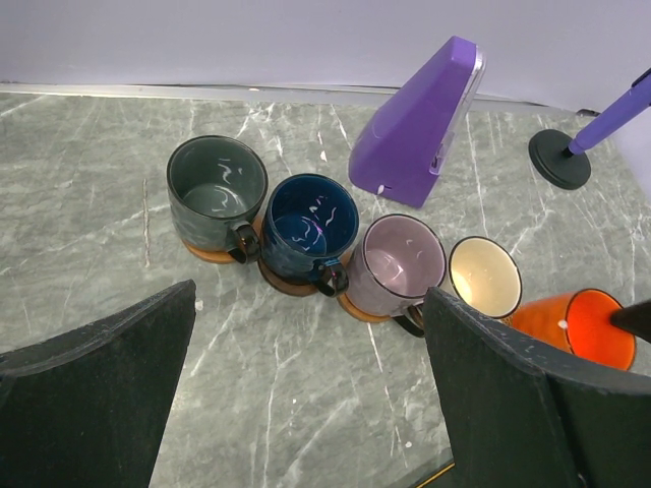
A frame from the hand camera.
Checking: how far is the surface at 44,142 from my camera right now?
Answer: It's 0.426 m away.
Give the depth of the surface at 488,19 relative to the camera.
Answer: 0.542 m, roughly.
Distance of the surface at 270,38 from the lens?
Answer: That's 0.494 m.
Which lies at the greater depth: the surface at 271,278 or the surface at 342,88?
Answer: The surface at 342,88 is farther.
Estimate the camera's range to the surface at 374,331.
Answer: Maybe 0.448 m.
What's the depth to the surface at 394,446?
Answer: Depth: 0.403 m.
